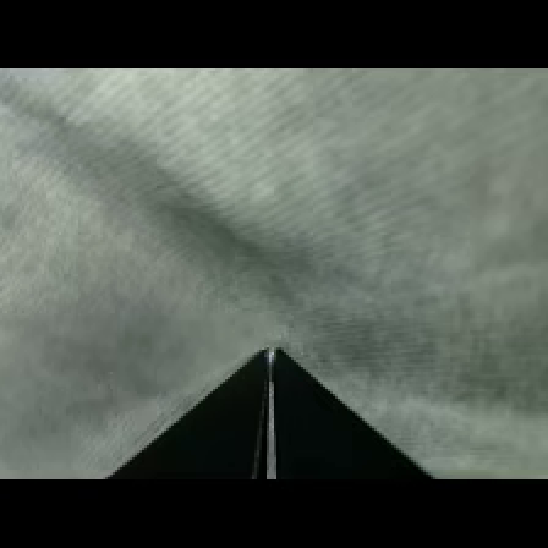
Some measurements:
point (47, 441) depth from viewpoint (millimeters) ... 158
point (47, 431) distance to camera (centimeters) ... 16
